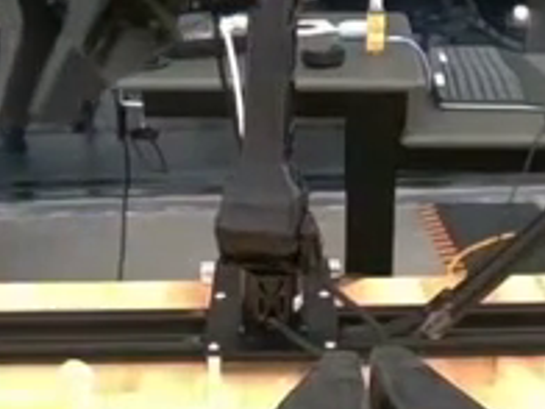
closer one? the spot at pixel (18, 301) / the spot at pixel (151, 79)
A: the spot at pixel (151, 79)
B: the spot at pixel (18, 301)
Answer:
B
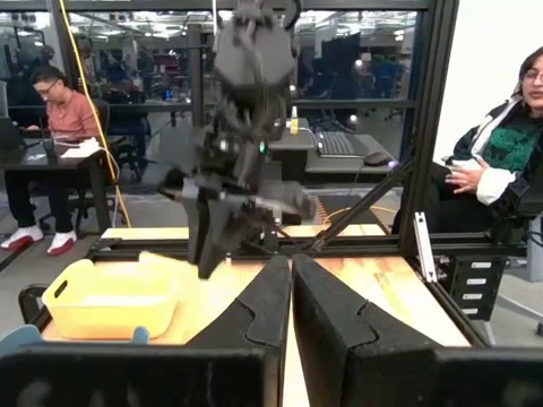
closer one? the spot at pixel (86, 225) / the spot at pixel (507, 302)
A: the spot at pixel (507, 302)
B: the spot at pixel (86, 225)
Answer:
A
